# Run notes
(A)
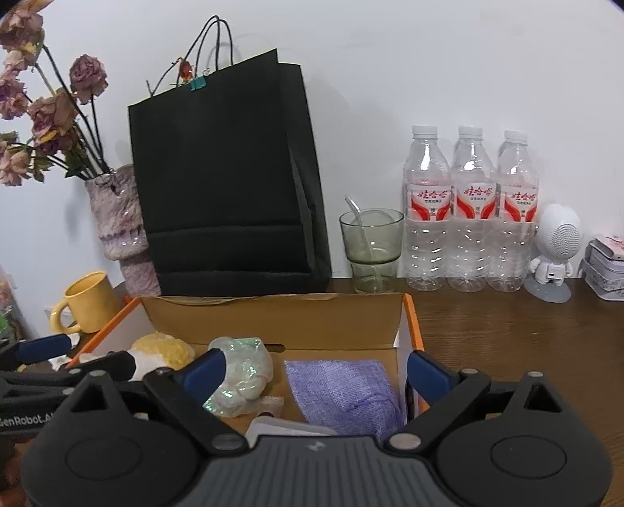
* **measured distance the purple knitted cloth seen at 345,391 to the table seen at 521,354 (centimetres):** 20.4
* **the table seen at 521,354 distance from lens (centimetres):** 26.0
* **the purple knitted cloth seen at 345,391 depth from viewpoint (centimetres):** 23.6
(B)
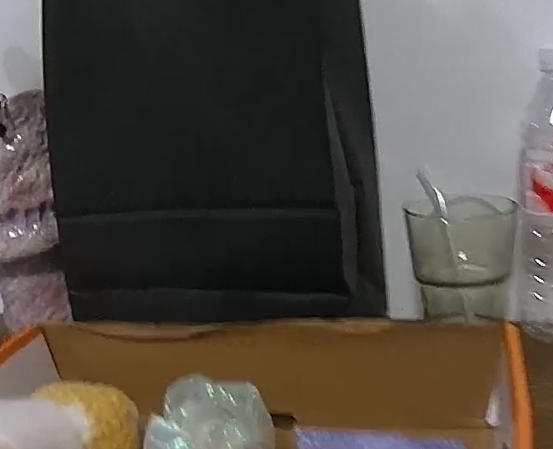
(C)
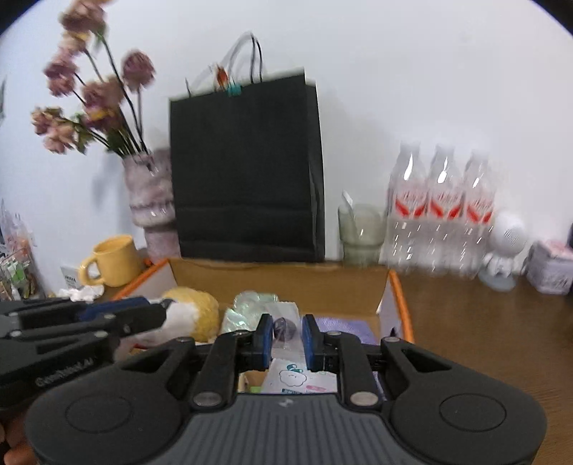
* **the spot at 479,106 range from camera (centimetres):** 31.3
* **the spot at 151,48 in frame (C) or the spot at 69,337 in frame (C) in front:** spot at 69,337 in frame (C)
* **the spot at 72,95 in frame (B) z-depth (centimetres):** 47.7
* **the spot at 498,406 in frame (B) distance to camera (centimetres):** 32.0
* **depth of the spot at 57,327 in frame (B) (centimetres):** 42.3
